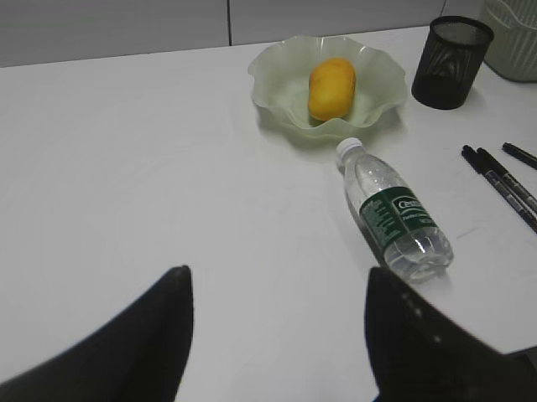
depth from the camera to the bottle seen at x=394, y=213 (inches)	15
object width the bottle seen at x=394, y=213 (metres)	0.07
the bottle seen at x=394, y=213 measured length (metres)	0.18
